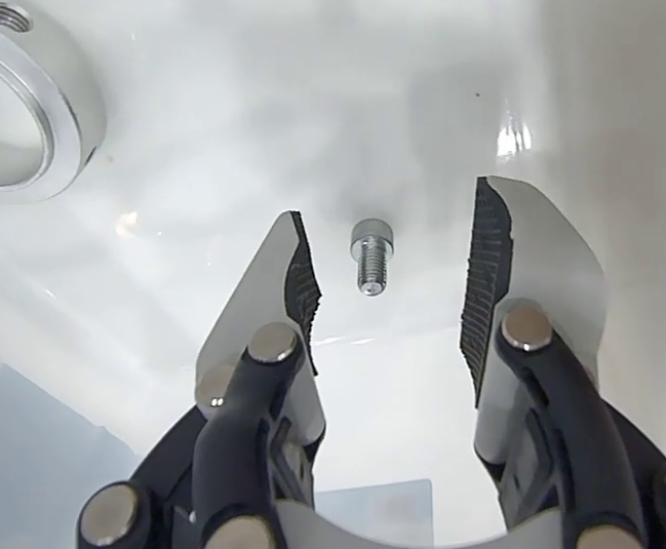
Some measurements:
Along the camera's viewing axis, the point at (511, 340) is 3.2 in out.
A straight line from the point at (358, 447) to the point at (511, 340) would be 7.9 in long.
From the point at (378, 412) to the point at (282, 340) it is 6.0 in.
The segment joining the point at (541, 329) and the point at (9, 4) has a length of 5.1 in.
